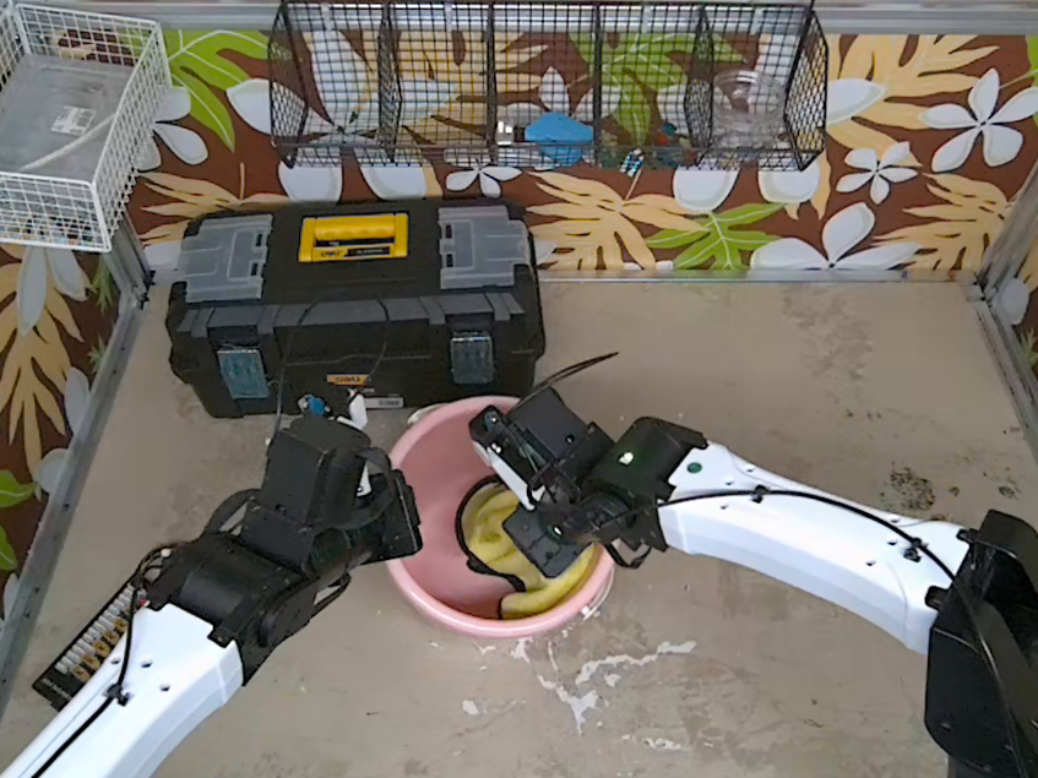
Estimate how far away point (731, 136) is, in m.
0.999
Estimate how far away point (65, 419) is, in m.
1.096
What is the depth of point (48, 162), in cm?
83.0
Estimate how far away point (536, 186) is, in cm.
116.0
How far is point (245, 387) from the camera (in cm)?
99.7
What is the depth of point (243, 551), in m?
0.577
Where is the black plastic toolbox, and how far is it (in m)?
(332, 302), 0.966 m
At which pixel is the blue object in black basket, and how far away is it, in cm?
(563, 136), 96.3 cm
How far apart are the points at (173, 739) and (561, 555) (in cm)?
35.4
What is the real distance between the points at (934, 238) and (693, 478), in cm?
82.6
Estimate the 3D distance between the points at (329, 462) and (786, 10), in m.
0.678
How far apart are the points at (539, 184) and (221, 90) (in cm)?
40.1
